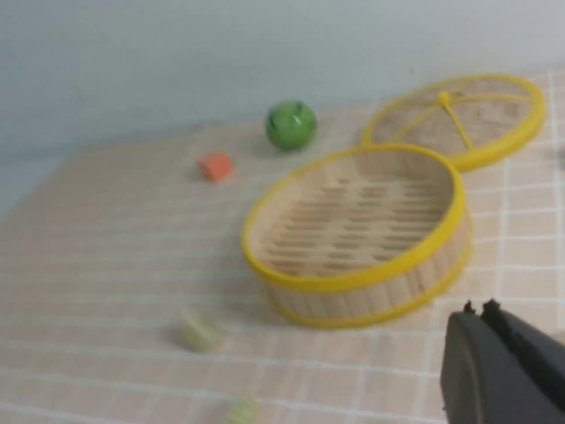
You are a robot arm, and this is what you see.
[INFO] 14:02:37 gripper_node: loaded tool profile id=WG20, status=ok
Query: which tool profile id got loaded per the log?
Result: The loaded tool profile id is WG20.
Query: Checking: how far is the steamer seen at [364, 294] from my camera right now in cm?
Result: ~46.3cm
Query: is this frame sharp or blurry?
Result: It's blurry, with soft edges on most objects.
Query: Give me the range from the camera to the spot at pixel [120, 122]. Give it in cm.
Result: ~105.8cm
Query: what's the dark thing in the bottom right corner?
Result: part of the robot's gripper
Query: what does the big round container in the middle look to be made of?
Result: bamboo or thin wood
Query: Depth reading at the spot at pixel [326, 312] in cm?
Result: ~48.3cm
